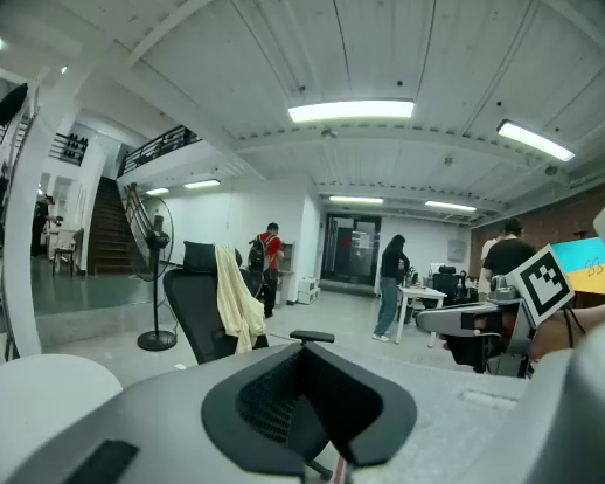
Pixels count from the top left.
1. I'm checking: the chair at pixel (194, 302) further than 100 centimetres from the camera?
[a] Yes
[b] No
b
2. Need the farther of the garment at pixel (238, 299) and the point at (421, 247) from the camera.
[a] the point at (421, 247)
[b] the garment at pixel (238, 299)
a
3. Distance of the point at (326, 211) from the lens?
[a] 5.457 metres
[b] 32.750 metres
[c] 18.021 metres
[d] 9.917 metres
a
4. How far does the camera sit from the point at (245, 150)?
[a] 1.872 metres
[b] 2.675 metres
b
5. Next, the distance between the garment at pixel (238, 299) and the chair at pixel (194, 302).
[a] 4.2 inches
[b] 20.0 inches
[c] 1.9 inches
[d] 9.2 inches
d
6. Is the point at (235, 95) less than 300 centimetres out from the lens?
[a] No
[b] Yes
b
